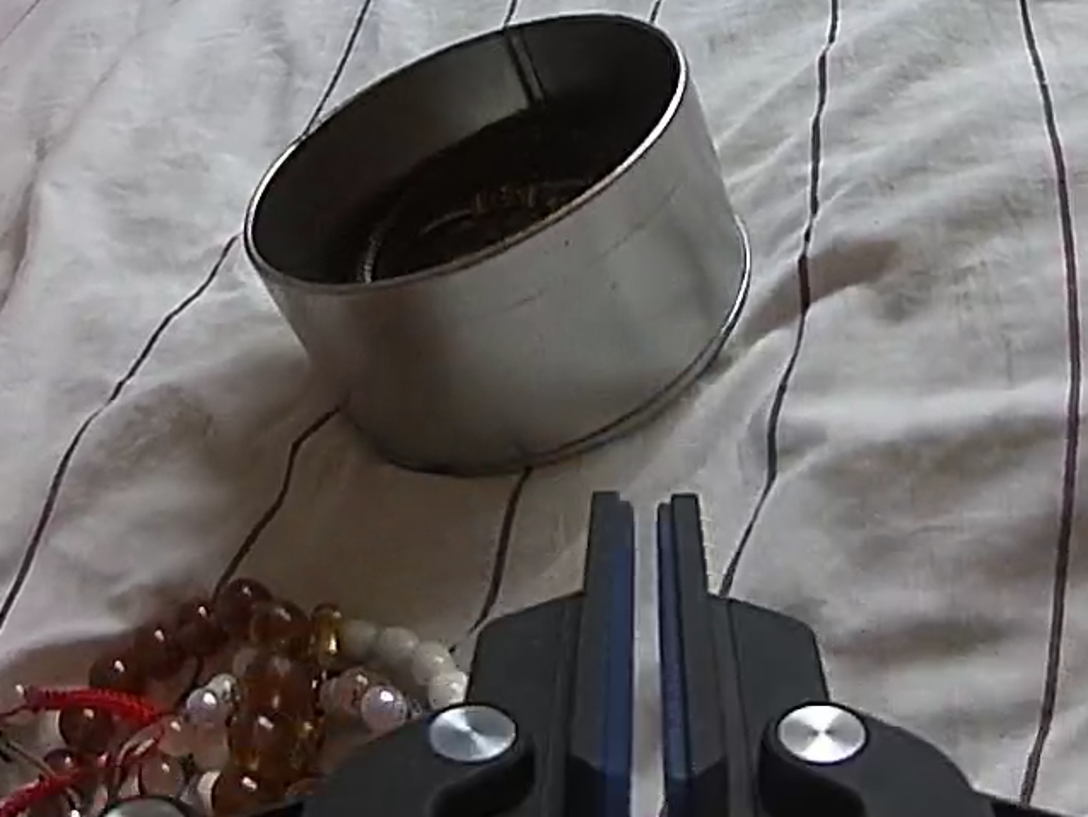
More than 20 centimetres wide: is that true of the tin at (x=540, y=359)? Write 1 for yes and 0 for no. 0
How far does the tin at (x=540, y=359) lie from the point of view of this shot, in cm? approximately 19 centimetres
